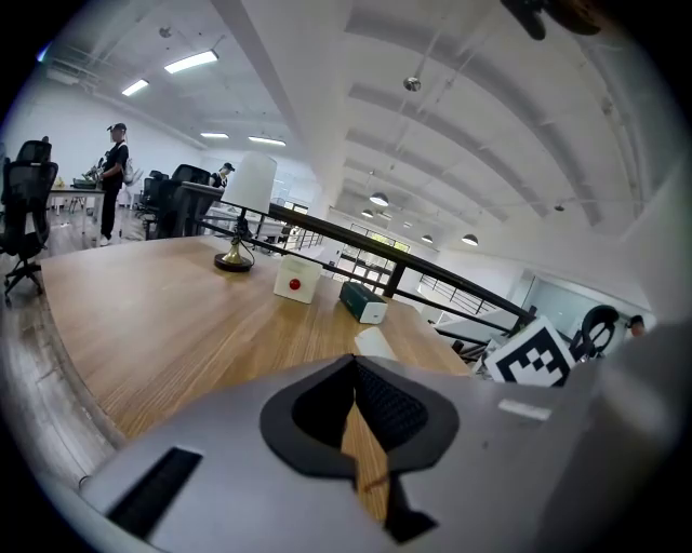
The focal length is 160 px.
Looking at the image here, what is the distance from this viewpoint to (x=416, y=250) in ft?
19.682

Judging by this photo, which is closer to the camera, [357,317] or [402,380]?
[402,380]

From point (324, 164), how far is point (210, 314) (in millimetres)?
4034

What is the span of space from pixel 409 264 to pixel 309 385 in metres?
0.912

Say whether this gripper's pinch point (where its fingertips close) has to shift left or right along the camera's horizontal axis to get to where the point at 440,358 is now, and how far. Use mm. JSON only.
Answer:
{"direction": "right", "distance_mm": 270}

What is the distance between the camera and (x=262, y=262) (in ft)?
2.110

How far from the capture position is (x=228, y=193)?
386 mm

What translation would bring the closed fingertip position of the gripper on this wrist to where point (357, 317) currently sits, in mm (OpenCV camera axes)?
(21, 69, 367)

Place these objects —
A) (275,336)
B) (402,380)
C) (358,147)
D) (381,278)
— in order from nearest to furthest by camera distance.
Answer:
(402,380), (275,336), (358,147), (381,278)

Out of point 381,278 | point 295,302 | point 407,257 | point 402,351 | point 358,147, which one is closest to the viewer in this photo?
point 402,351

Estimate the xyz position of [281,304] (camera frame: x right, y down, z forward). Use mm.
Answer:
(-174, 74, 409)

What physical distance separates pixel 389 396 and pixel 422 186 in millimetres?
5339

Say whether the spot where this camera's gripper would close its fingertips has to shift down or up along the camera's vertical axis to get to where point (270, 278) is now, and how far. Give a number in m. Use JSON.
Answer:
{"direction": "up", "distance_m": 0.047}

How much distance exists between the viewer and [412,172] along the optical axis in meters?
3.759

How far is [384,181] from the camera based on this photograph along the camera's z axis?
181.54 inches

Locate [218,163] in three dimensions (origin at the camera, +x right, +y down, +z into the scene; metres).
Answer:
(-4.300, -3.771, 3.947)

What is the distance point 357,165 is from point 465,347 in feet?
17.865

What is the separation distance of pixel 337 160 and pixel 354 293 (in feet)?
15.495

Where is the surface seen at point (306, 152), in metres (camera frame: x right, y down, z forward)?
(-0.704, -2.112, 2.352)

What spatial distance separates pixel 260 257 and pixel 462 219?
19.983 ft

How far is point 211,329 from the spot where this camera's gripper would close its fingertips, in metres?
0.276

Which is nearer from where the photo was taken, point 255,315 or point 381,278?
point 255,315

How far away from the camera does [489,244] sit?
4411 millimetres

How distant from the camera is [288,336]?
305 millimetres

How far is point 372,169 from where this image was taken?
14.052ft

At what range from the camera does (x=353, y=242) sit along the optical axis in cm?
86.4
